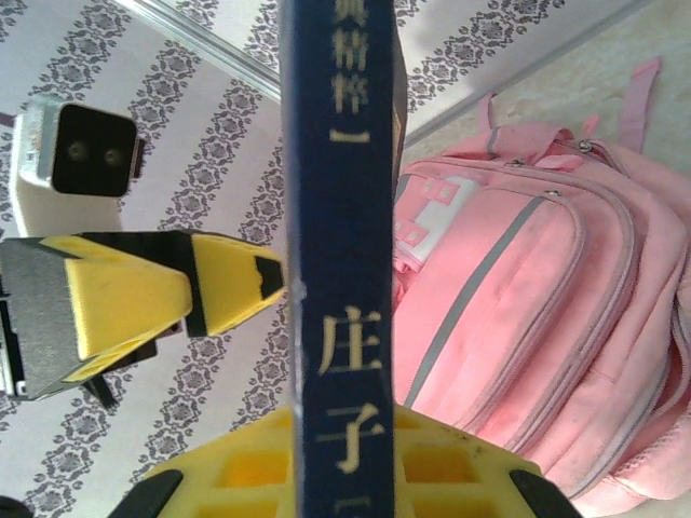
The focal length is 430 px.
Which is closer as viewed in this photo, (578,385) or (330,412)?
(330,412)

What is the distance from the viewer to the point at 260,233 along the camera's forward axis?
2.814ft

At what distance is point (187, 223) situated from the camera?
2.615 ft

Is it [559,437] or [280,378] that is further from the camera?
[280,378]

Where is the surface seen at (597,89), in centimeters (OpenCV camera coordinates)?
(28.6, -19.9, 47.7)

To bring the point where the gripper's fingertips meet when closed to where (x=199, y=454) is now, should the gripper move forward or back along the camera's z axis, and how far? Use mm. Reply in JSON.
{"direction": "back", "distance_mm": 25}

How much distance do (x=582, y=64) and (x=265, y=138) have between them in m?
0.585

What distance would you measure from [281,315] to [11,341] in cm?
69.4

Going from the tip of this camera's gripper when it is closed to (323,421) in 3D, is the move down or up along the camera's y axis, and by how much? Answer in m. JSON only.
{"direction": "up", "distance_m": 0.018}

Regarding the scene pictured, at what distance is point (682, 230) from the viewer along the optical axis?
10.90 inches

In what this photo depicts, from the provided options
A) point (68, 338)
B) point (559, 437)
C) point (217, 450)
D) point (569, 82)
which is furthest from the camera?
point (569, 82)

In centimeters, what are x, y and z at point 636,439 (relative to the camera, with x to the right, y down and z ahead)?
(16.9, 10.2, 24.4)

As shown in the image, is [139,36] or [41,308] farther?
[139,36]

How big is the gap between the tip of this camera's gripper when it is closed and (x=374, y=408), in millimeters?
49

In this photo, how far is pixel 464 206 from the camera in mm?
415

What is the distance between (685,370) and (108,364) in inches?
11.69

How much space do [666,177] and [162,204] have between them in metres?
0.744

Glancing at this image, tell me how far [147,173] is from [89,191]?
0.635 metres

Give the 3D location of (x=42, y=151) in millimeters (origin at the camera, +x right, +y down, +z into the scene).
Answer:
(-133, -49, 185)

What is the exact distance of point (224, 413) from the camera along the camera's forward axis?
79.3 cm

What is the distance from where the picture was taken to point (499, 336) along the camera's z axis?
0.309 m

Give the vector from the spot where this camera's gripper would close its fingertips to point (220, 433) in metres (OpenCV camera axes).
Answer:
(-0.233, 0.281, 0.693)

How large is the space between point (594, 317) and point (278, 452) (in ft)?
0.905

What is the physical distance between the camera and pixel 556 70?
0.559 m

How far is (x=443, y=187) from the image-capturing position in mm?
472

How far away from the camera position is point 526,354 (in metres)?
0.295

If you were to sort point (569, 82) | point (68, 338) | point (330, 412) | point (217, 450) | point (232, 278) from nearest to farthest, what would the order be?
point (330, 412), point (217, 450), point (68, 338), point (232, 278), point (569, 82)
